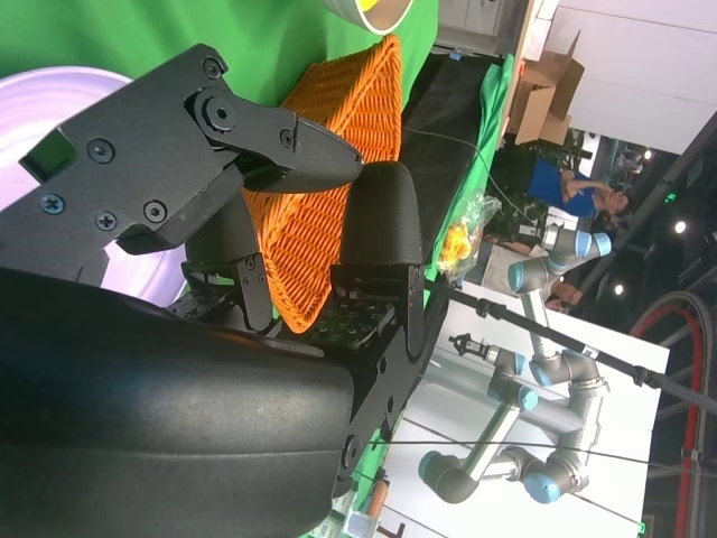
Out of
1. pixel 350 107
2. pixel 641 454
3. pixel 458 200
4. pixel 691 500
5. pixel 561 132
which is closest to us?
pixel 350 107

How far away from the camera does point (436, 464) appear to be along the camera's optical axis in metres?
1.422

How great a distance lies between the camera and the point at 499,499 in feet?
5.711

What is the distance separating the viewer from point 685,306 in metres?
4.638

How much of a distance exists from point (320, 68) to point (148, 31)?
7.97 inches

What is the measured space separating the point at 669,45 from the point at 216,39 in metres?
2.651

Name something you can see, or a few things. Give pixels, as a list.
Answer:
- person [582, 203]

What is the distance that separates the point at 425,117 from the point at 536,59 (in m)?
1.362

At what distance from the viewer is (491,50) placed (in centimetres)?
226.3

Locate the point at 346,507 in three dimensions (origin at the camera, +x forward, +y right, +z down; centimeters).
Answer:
(86.0, -3.5, 47.6)

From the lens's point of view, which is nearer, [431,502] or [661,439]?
[431,502]

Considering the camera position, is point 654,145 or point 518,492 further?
point 654,145

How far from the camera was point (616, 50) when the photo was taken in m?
2.281

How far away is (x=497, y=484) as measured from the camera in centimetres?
176.0

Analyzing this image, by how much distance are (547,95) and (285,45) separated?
2.242 metres

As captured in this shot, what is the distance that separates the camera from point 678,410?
4097 mm

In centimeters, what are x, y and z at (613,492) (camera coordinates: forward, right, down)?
(172.8, 99.9, 90.2)

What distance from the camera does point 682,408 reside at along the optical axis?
407.8cm
